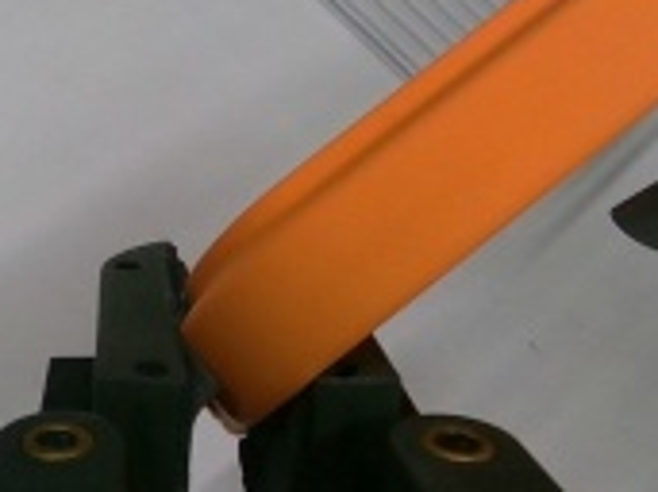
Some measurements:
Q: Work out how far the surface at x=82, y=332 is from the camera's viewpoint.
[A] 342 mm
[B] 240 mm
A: [B]
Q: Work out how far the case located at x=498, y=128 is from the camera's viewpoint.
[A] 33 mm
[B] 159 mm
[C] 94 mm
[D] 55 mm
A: [C]
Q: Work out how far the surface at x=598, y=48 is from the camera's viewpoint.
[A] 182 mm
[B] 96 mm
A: [B]
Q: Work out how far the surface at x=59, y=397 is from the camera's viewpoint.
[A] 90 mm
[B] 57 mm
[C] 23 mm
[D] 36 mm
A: [A]
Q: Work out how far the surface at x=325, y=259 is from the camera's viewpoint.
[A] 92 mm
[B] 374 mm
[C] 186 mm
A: [A]
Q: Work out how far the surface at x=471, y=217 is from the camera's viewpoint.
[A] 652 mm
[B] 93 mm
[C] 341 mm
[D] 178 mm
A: [B]
